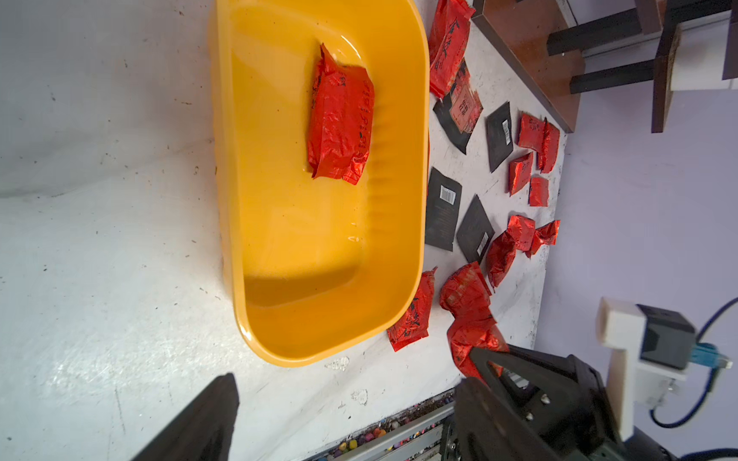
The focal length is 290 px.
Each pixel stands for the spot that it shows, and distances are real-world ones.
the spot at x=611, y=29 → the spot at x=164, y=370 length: 69.4 centimeters
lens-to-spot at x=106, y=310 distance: 16.0 centimeters
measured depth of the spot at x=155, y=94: 16.6 centimeters
